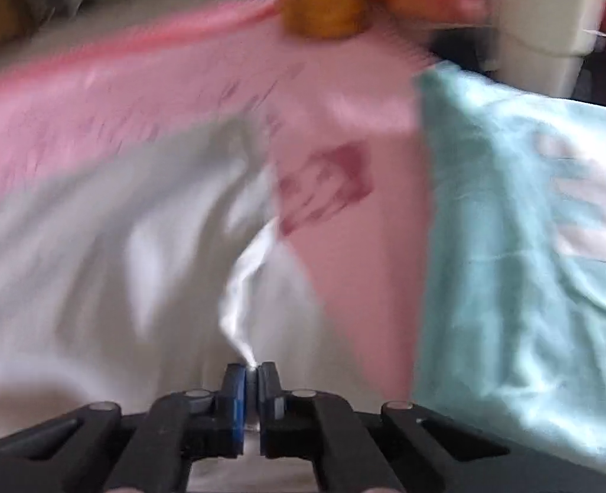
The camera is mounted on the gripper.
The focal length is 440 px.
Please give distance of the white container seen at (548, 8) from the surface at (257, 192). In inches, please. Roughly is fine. 10 inches.
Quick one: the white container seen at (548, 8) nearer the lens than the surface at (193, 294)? No.
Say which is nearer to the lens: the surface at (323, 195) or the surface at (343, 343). The surface at (343, 343).
